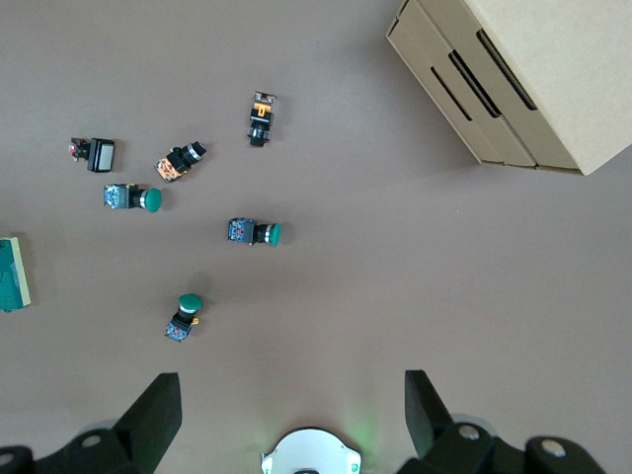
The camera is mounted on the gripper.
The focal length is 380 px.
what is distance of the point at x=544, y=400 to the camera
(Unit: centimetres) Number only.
69.4

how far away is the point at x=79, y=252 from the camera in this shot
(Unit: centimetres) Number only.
64.0

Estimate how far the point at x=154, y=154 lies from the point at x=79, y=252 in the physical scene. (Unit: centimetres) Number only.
21.7

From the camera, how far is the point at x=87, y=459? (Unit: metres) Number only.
0.095

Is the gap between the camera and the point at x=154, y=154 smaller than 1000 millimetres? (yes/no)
yes

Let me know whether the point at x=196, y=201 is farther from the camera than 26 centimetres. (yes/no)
yes

